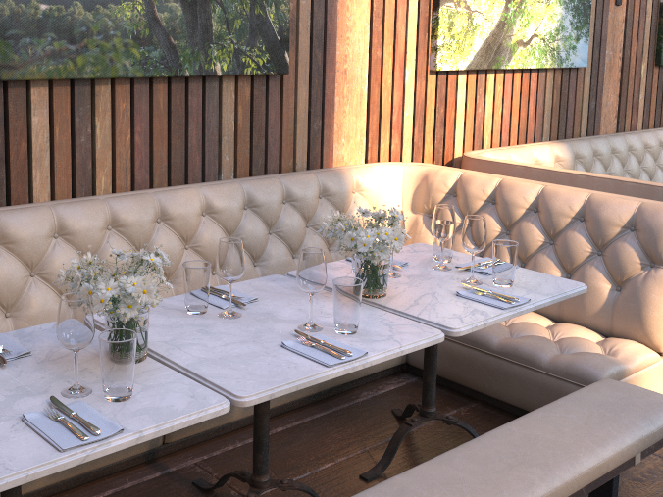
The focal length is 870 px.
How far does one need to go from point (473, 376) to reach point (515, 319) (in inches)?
14.5

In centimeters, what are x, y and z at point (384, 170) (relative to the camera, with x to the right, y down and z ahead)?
(29, -42, 468)

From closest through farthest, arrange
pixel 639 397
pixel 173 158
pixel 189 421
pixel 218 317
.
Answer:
pixel 189 421 < pixel 218 317 < pixel 639 397 < pixel 173 158

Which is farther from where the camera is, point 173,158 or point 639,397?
point 173,158

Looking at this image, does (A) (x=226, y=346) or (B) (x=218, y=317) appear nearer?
(A) (x=226, y=346)

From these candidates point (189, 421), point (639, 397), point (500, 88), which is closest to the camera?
point (189, 421)

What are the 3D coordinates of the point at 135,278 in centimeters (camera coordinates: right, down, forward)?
(-50, 8, 222)

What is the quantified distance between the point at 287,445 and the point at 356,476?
0.33 metres

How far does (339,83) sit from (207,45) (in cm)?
95

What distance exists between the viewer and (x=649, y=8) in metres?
6.69

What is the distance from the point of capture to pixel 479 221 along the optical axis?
3113 millimetres

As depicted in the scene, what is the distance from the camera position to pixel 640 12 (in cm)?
661

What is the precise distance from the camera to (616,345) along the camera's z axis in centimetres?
369

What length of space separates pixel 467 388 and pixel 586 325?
60 centimetres

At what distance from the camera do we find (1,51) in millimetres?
3191

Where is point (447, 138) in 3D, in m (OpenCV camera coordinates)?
(0.70, -0.67, 5.28)

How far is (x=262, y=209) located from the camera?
406 centimetres

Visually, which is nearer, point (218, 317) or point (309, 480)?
point (218, 317)

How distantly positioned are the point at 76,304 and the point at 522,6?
4205 mm

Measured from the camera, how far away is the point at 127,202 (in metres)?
3.59

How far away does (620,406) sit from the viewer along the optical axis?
289 cm

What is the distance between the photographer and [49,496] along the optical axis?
2945mm

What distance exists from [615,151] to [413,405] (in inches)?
140
